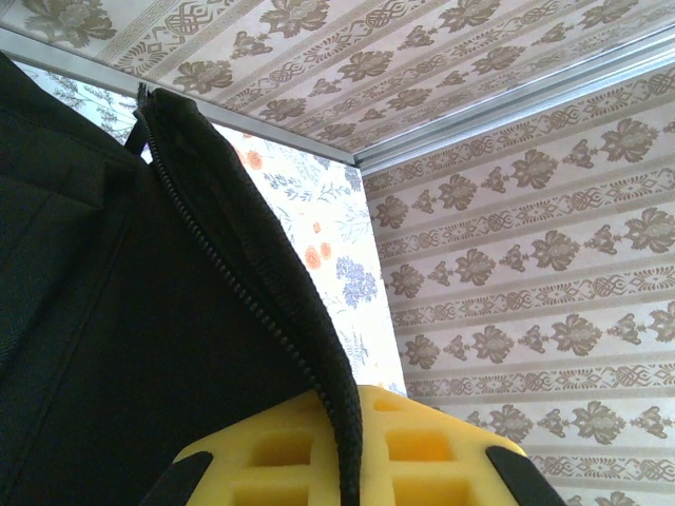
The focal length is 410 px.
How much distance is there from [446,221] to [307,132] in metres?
0.304

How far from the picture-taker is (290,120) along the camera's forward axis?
24.49 inches

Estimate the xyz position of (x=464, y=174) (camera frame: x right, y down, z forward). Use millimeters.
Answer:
(225, -145, 749)

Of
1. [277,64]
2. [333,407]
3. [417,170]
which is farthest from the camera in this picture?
[417,170]

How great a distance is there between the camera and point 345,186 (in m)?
0.731

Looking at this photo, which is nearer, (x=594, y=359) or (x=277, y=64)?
(x=277, y=64)

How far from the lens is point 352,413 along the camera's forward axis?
0.063 m

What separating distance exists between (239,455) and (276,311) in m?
0.023

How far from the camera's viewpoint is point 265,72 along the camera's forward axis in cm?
48.1

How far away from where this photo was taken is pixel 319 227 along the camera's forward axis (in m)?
0.633

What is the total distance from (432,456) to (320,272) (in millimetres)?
536

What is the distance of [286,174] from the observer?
0.591m

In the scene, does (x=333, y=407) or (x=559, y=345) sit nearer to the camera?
(x=333, y=407)

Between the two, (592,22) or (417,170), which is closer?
(592,22)

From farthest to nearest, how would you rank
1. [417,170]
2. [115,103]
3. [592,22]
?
[417,170] → [592,22] → [115,103]

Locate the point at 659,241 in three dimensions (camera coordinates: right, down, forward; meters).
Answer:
(0.471, -0.017, 0.601)

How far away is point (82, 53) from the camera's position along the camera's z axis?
0.385 metres

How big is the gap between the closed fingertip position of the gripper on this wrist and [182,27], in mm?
407

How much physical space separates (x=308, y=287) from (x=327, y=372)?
1.5 centimetres

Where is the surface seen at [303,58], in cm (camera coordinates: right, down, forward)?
(-4.4, -22.5, 47.1)

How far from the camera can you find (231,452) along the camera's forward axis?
64 millimetres

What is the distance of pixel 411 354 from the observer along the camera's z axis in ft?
2.660

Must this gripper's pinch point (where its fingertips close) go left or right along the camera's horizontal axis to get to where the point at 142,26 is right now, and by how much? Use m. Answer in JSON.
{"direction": "left", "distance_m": 0.182}

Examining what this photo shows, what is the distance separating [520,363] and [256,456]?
73.2cm

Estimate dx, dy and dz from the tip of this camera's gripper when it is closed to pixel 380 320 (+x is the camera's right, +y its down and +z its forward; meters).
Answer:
(0.067, 0.085, 0.634)

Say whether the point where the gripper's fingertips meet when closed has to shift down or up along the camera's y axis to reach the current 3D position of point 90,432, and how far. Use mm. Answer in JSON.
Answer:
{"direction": "down", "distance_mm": 23}

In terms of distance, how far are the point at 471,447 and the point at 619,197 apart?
27.67 inches
